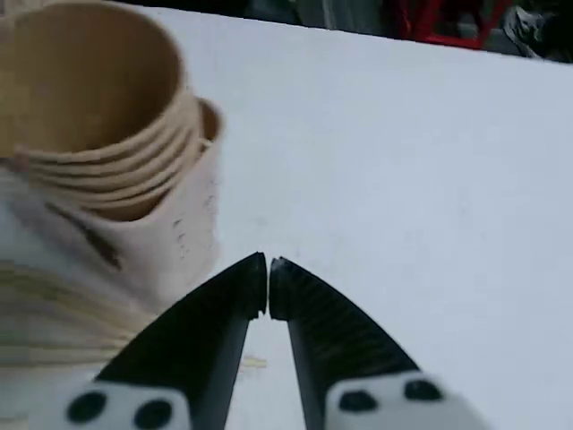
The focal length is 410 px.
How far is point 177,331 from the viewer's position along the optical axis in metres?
0.099

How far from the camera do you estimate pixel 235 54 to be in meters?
0.418

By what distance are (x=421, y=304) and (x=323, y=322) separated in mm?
249

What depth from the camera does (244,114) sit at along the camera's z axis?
38.7cm

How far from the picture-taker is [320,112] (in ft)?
1.315

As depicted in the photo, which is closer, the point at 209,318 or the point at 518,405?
the point at 209,318

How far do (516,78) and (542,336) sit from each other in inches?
11.36

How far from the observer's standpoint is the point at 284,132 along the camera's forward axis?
38.4 cm

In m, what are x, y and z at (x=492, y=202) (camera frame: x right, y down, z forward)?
(0.197, -0.006, 0.381)

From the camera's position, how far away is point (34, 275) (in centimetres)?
29.5

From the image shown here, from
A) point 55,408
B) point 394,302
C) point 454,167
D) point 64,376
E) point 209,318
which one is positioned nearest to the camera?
point 55,408

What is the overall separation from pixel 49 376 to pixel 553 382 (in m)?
0.368

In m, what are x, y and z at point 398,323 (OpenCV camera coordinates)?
(0.091, 0.089, 0.317)

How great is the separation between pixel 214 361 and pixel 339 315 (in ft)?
0.114

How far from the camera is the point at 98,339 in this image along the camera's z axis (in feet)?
0.924

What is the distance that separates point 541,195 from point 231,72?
1.063 ft

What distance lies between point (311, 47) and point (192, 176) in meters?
0.318

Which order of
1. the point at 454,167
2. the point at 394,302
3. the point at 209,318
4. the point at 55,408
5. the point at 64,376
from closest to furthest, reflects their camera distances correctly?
the point at 55,408
the point at 209,318
the point at 64,376
the point at 394,302
the point at 454,167

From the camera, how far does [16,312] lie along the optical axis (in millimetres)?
282

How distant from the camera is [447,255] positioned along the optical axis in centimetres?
35.0

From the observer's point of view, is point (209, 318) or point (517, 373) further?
point (517, 373)

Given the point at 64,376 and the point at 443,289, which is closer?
the point at 64,376

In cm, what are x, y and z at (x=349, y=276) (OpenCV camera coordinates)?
(5.5, 5.4, 32.9)
